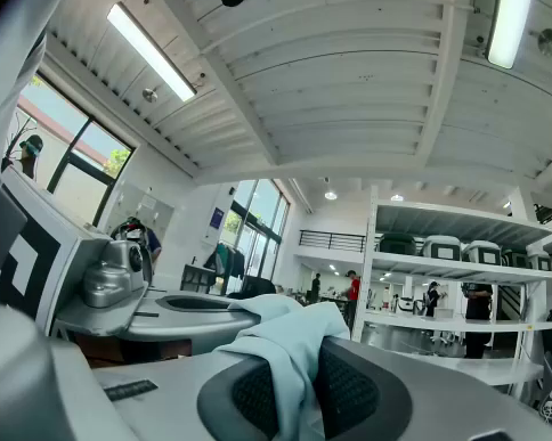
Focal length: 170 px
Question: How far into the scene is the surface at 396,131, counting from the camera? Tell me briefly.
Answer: Maybe 5.2 feet.

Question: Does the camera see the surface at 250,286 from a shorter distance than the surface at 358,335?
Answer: No

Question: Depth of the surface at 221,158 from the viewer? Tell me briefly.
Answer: Approximately 10.2 feet.

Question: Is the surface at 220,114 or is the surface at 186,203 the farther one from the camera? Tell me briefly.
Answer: The surface at 186,203 is further away.

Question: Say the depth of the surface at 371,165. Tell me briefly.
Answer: About 6.2 feet from the camera.

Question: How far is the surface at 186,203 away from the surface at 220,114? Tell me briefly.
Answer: 6.4 feet or so.

